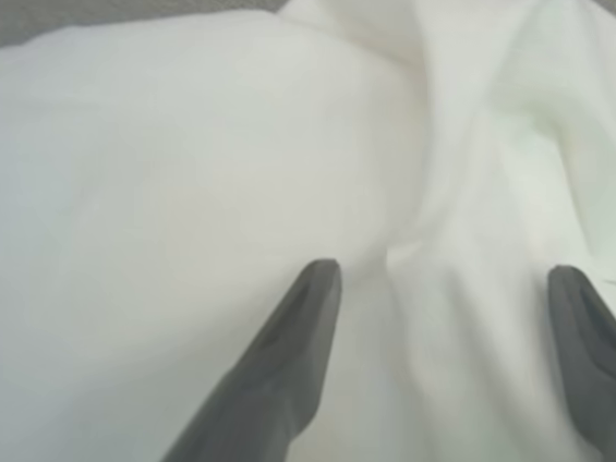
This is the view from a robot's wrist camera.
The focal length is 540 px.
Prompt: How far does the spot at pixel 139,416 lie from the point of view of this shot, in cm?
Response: about 11.4cm

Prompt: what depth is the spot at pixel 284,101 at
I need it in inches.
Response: about 5.0in

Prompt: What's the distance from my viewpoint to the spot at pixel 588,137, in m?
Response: about 0.106m

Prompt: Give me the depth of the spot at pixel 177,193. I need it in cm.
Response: about 12.6cm

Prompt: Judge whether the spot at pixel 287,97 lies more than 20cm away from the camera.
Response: nope

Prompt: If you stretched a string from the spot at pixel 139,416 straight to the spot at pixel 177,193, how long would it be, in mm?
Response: about 46mm

